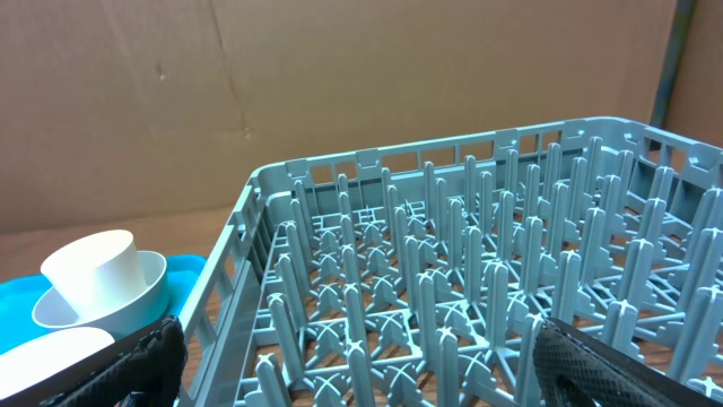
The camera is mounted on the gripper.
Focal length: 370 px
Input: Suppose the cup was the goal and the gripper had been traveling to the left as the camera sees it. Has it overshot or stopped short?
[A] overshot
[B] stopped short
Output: [B]
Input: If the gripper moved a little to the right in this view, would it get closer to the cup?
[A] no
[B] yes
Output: [A]
